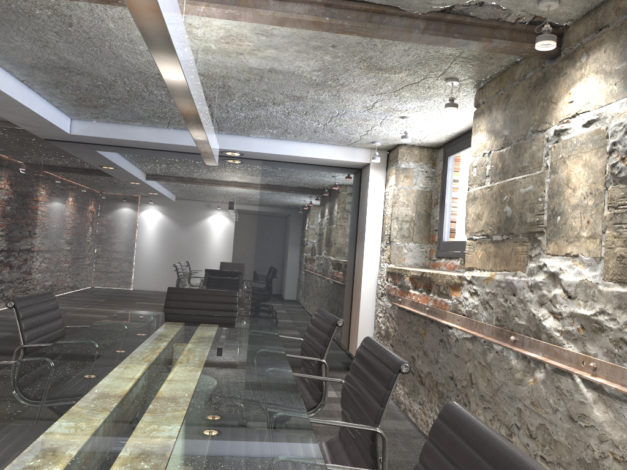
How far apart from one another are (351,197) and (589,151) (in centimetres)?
347

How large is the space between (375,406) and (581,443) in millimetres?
865

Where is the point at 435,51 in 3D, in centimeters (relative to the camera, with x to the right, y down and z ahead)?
(59, -89, 263)

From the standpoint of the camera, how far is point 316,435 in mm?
3391

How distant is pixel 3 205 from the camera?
5055 mm

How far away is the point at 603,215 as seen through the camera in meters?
1.92

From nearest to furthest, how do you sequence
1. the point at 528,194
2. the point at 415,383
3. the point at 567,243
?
the point at 567,243 → the point at 528,194 → the point at 415,383

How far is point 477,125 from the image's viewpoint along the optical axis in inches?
121

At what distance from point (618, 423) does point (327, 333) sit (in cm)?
122

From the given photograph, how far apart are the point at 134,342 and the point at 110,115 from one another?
285 cm

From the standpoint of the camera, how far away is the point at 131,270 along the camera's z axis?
518cm

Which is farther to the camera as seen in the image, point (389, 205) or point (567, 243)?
point (389, 205)

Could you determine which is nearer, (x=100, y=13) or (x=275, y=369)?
(x=275, y=369)

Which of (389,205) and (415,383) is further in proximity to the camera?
(389,205)

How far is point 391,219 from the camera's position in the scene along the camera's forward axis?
475 centimetres

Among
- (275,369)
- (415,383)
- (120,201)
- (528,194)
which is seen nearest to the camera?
(275,369)

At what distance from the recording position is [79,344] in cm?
213

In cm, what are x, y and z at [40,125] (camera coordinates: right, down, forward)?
(-225, -90, 447)

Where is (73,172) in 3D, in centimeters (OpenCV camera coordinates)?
(-227, -59, 514)

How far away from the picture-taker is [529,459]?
856 millimetres

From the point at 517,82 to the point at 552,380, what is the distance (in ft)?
4.64

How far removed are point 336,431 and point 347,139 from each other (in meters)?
2.47

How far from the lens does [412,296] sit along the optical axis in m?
3.93
